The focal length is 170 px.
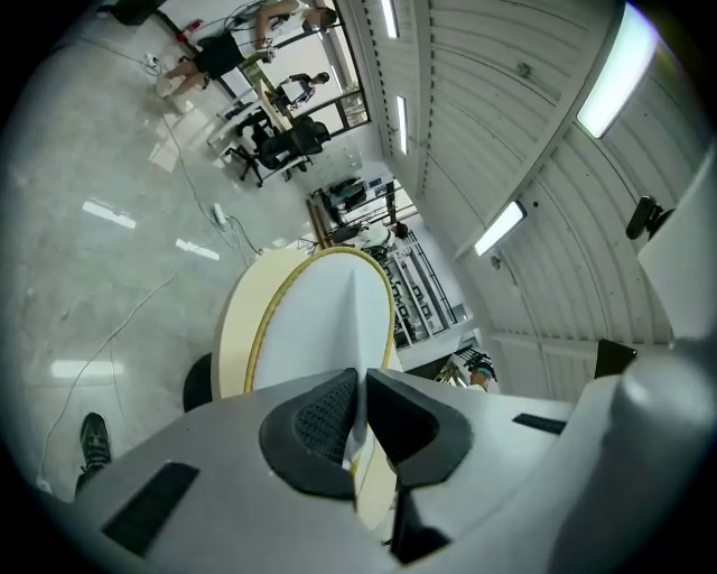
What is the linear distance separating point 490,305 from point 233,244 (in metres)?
4.449

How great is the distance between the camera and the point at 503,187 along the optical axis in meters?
1.612

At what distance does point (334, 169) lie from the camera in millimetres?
4251

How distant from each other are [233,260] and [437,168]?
3.784 metres

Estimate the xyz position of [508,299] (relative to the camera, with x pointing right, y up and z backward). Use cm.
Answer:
(268.5, -24.2, -248.9)

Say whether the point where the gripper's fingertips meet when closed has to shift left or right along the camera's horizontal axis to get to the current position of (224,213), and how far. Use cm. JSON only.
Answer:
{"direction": "left", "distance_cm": 122.3}

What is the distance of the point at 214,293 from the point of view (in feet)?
3.040

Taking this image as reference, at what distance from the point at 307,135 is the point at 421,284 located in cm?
335.4

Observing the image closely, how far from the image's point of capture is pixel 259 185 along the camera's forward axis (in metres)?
1.938

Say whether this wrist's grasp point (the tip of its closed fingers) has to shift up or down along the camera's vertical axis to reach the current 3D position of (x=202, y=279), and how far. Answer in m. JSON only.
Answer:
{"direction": "up", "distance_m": 0.097}

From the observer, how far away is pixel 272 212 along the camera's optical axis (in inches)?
86.31

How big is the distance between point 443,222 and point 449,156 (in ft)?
5.616

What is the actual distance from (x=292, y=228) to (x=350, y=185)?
11.119ft

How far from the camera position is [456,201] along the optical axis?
283.3 cm

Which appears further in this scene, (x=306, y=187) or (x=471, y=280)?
(x=306, y=187)

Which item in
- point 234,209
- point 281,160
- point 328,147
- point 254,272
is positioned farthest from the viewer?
point 328,147

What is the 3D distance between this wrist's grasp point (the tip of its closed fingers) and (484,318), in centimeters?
431.1

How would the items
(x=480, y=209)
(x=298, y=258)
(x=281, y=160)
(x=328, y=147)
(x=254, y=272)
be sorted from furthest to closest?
(x=328, y=147)
(x=480, y=209)
(x=281, y=160)
(x=298, y=258)
(x=254, y=272)

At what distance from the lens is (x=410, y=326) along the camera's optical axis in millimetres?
3453

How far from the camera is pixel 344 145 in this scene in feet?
11.845

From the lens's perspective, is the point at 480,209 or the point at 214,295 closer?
the point at 214,295

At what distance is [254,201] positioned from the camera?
1805mm

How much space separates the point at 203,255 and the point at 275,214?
160.0 cm

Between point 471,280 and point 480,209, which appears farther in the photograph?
point 471,280

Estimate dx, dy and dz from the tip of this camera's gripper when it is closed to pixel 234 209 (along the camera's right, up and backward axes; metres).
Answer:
(-1.257, 0.830, -1.275)

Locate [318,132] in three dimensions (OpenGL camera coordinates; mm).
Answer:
(-466, 1757, -1513)

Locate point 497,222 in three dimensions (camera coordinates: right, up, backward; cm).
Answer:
(167.2, 77.6, -164.4)
